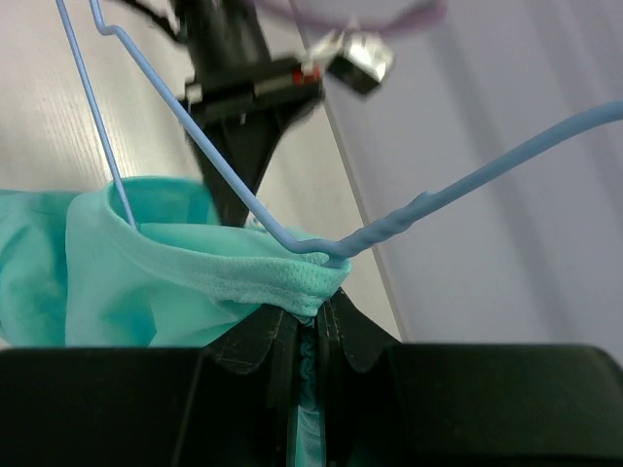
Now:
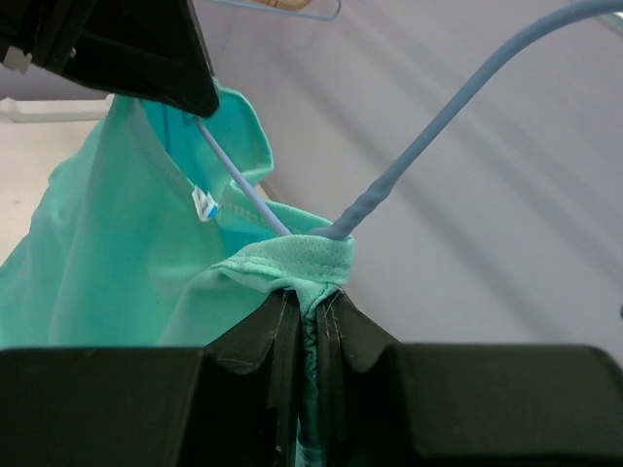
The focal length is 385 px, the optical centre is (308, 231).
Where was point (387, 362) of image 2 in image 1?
on the gripper
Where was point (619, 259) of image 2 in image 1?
out of view
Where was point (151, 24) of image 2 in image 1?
moved
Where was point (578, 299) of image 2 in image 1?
[587, 254]
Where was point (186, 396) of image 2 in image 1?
on the gripper
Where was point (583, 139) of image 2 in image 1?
out of view
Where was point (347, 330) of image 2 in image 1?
on the gripper
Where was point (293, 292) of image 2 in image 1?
moved
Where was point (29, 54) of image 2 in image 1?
moved
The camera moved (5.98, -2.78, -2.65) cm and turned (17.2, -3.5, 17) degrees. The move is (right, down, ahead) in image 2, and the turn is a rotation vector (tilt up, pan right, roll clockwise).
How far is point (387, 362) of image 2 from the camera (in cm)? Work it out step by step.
Same point in image 1: it moves with the camera, so can't triangulate
Depth by eye ~ 3.7 cm
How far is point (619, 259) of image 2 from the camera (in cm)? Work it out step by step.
Same point in image 1: out of view, so can't triangulate
Depth by eye ~ 43.8 cm
